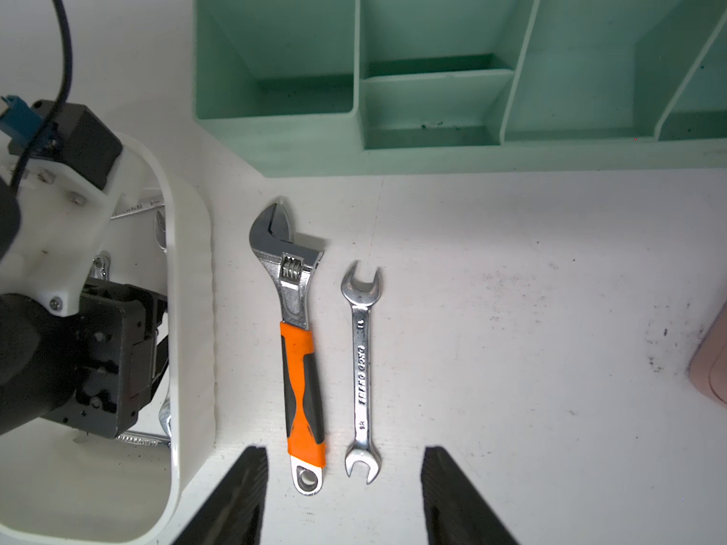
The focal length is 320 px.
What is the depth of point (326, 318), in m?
0.24
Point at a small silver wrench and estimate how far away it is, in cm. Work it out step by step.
Position in the image: (362, 293)
Endpoints: (360, 461), (361, 283)
Size in pixels = sqrt((361 - 360)**2 + (461 - 283)**2) = 178 px
Actual size ~ 12.4 cm
Distance = focal length * actual size / size in pixels = 320 * 12.4 / 178 = 22.3 cm
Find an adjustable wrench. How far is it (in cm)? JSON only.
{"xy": [289, 261], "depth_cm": 23.1}
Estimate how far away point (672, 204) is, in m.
0.21
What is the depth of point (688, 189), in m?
0.21
